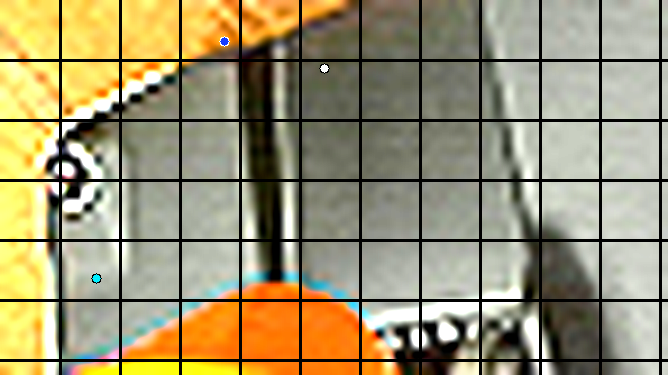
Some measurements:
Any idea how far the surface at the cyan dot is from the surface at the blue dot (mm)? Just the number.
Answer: 389
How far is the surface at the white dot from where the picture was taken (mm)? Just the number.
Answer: 611
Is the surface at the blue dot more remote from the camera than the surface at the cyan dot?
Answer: Yes
